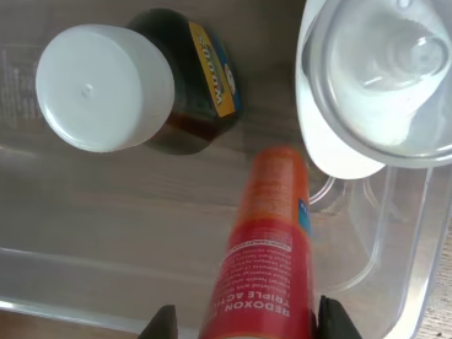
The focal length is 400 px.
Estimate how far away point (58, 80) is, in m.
0.093
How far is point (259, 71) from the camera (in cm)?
19.9
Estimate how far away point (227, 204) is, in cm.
22.0
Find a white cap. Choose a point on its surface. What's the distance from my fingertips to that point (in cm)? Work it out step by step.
Where the fingertips would meet: at (224, 328), depth ~ 9.5 cm
White cap: at (103, 80), depth ~ 9.2 cm
Forward = object depth - fingertip depth = 9.2 - 9.5 = -0.3 cm
Right of the fingertips ~ -2.8 cm
Down from the fingertips ~ -5.8 cm
Total distance = sqrt(forward**2 + right**2 + down**2) = sqrt((-0.3)**2 + (-2.8)**2 + (-5.8)**2) = 6.4 cm
